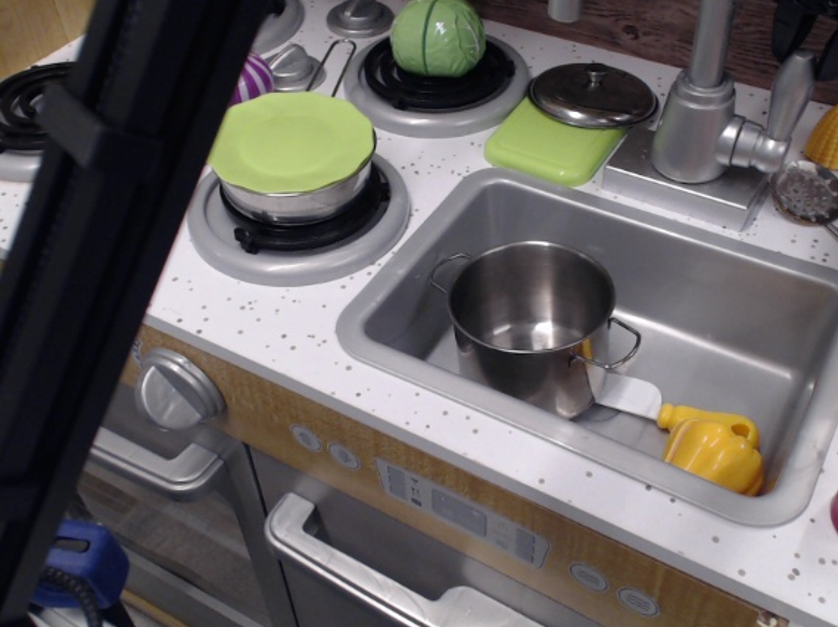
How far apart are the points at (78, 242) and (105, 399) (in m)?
0.037
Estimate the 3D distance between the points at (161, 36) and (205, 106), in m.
0.016
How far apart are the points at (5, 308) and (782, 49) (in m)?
0.435
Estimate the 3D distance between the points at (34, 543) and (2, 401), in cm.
3.6
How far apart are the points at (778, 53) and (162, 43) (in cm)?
42.0
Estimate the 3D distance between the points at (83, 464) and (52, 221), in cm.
5.3
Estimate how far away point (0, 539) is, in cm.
17.8
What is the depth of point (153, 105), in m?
0.155
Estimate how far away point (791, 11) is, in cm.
45.9
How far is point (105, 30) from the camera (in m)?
0.156
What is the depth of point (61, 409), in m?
0.173
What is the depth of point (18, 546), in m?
0.182
